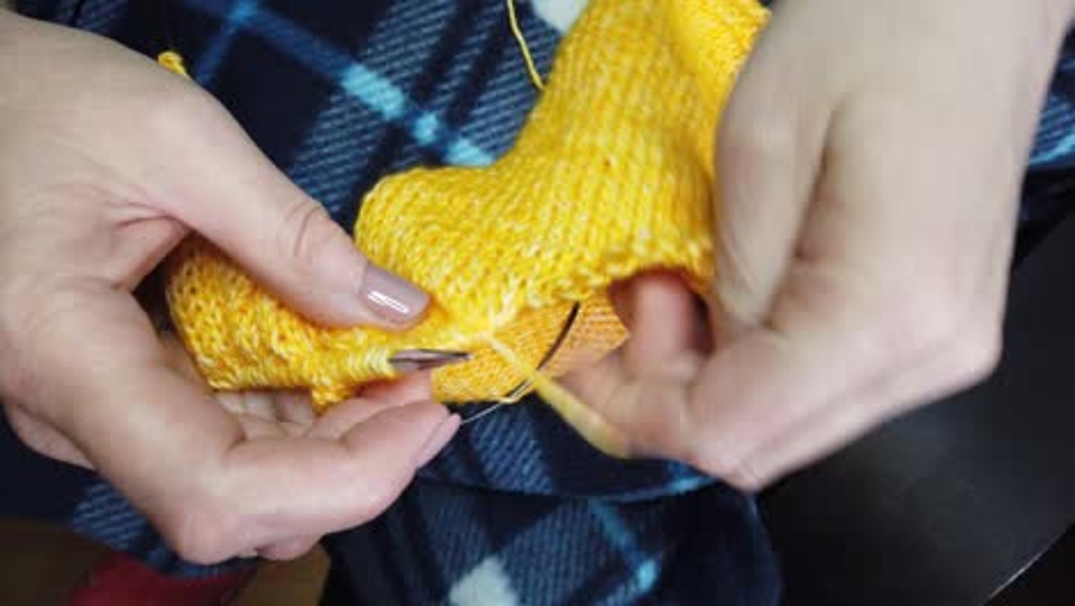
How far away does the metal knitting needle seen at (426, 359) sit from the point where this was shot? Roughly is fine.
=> 33 centimeters
